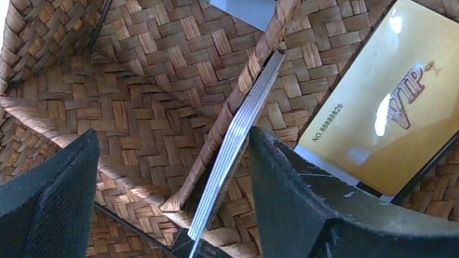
Lining my fingers up with the gold card takes a sideways move of 4 inches to the right.
The camera sees the gold card at a depth of 7 inches.
